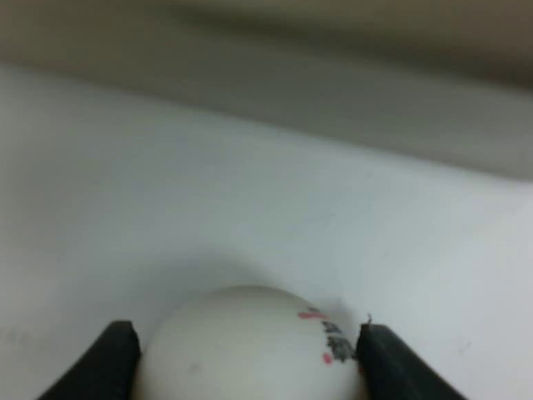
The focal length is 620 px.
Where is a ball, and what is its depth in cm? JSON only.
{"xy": [251, 384], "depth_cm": 9.0}
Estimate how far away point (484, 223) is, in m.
0.133
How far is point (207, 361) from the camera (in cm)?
9.4
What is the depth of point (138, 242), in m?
0.135
